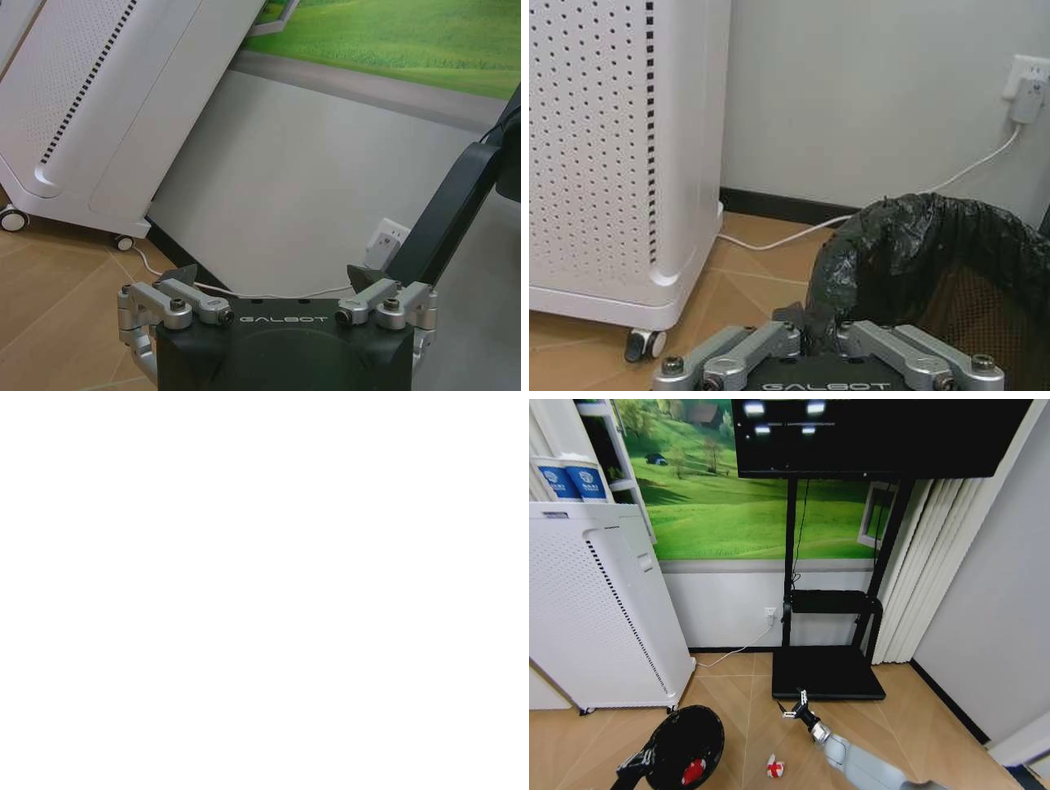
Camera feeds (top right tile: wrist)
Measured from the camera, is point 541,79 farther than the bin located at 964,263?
yes
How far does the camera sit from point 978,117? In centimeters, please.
95.3 cm
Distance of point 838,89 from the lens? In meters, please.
0.963 m
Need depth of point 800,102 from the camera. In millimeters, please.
983 mm
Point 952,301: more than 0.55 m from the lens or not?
no
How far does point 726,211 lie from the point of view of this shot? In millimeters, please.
1104 mm
